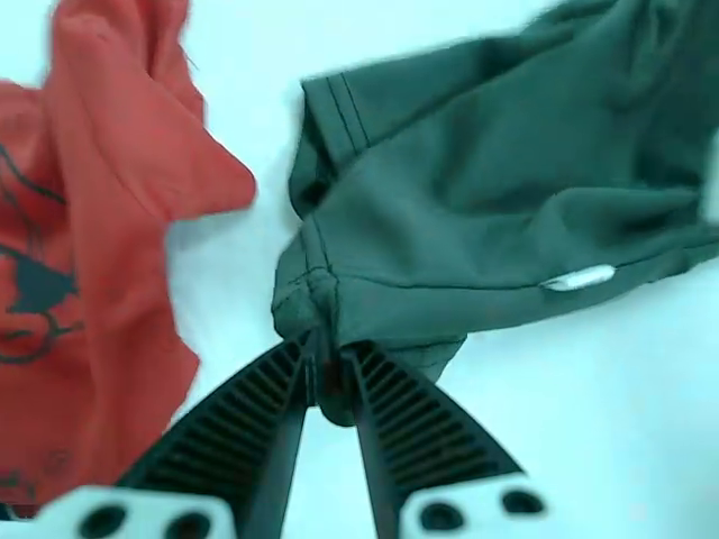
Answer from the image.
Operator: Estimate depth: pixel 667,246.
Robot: 20.0 cm
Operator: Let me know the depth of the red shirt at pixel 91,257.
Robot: 20.1 cm
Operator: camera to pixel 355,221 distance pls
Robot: 18.6 cm
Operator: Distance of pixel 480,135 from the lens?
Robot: 19.7 cm
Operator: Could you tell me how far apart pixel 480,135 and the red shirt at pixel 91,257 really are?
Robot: 16.0 cm
